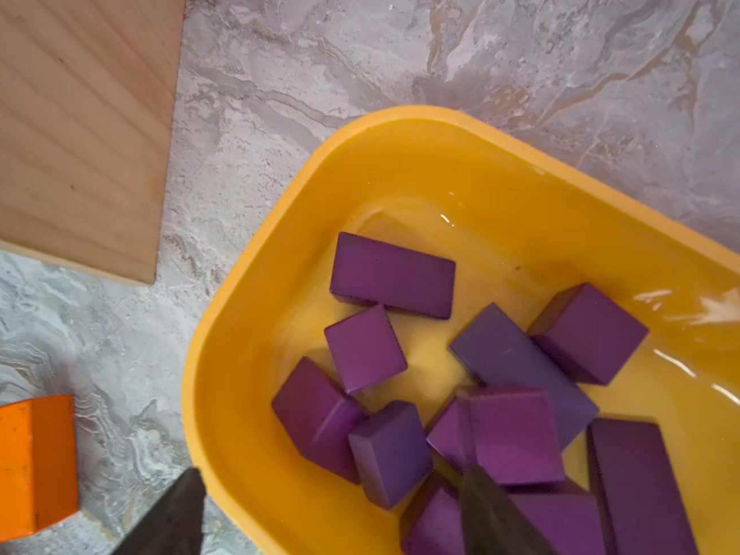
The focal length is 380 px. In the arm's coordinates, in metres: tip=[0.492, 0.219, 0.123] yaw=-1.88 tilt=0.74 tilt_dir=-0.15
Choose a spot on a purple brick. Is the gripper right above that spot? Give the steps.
Purple brick: pixel (319, 415)
Where the gripper would land: (351, 446)
Gap right in the image ≈ -0.014 m
Gap up in the image ≈ 0.010 m
Image right, in the arm's axes = (cos(yaw), sin(yaw)) = (cos(-1.88), sin(-1.88)) = (-0.304, -0.953)
Image up, in the arm's axes = (-sin(yaw), cos(yaw)) = (0.953, -0.304)
Move = gap right * image right + gap up * image up = -0.014 * (-0.304, -0.953) + 0.010 * (0.953, -0.304) = (0.014, 0.010) m
New position = tip + move = (0.492, 0.219) + (0.014, 0.010) = (0.506, 0.229) m
Length of the move = sqrt(0.014^2 + 0.010^2) = 0.017 m
Lined up (within 0.02 m)? 0.017 < 0.02, so yes
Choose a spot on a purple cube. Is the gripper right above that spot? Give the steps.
Purple cube: pixel (384, 273)
Where the gripper would land: (351, 446)
Gap right in the image ≈ 0.017 m
Gap up in the image ≈ 0.073 m
Image right, in the arm's axes = (cos(yaw), sin(yaw)) = (cos(-1.88), sin(-1.88)) = (-0.304, -0.953)
Image up, in the arm's axes = (-sin(yaw), cos(yaw)) = (0.953, -0.304)
Move = gap right * image right + gap up * image up = 0.017 * (-0.304, -0.953) + 0.073 * (0.953, -0.304) = (0.064, -0.038) m
New position = tip + move = (0.492, 0.219) + (0.064, -0.038) = (0.556, 0.181) m
Length of the move = sqrt(0.064^2 + (-0.038)^2) = 0.074 m
Lined up (within 0.02 m)? 0.074 >= 0.02, so no
